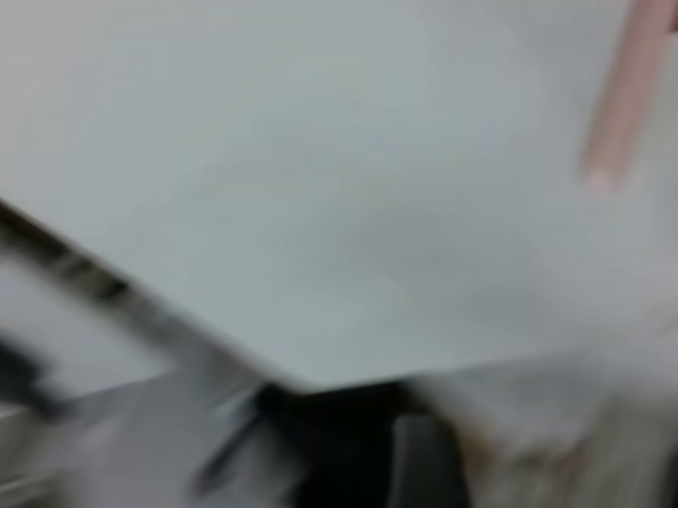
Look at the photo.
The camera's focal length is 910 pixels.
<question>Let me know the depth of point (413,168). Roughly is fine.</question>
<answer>18 inches</answer>
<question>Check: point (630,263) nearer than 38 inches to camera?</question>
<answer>yes</answer>
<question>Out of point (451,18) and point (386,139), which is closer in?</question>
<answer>point (451,18)</answer>
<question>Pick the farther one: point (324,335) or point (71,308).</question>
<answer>point (71,308)</answer>
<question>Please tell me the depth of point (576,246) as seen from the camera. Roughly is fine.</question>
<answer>18 inches</answer>
